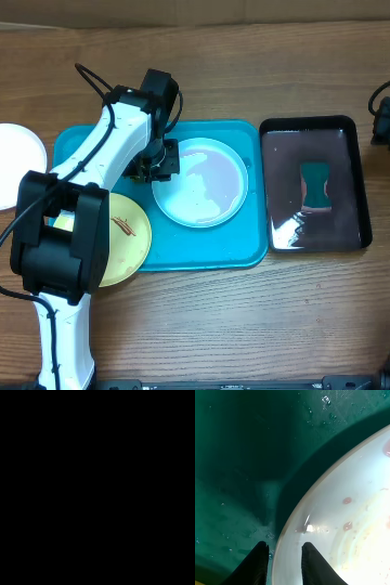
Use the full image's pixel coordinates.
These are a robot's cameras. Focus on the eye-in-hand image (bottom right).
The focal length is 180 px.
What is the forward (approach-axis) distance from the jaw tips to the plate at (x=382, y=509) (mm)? approx. 13 millimetres
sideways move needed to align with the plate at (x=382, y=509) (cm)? right: 5.6 centimetres
